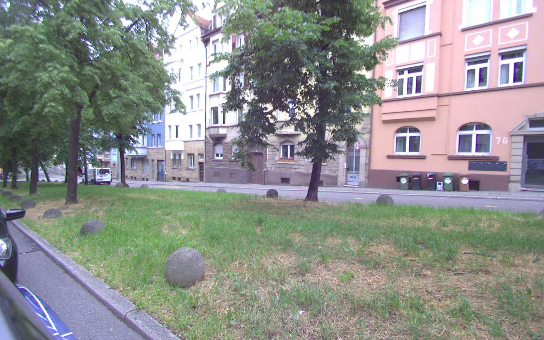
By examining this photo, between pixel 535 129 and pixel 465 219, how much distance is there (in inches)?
435

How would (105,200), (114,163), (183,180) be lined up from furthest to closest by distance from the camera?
(114,163), (183,180), (105,200)

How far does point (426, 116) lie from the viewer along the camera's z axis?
618 inches

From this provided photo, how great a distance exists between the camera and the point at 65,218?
8.49 m

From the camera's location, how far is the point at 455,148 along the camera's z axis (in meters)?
15.0

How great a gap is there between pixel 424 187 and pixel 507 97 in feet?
18.3

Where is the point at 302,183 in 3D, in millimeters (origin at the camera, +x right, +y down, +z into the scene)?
(2659, 1070, 21545)

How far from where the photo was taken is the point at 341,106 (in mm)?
8232

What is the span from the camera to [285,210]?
7.35 meters

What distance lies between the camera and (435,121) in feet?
50.9

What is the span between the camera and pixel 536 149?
13109 millimetres

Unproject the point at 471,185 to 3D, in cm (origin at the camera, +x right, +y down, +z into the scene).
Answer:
(1065, 84, 1476)

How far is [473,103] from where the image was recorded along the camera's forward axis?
47.3ft

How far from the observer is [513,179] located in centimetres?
1333

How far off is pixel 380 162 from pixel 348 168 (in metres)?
2.34

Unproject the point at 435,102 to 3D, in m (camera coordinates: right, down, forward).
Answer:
(9.08, -3.48, 15.32)

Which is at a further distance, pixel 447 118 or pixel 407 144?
pixel 407 144

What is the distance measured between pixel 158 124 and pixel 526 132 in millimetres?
35740

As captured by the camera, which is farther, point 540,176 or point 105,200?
point 540,176

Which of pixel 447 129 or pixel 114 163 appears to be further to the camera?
pixel 114 163

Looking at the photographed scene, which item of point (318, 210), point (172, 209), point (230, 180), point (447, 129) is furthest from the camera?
point (230, 180)

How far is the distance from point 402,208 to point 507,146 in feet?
35.0

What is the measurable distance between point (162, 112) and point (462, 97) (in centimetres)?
1474
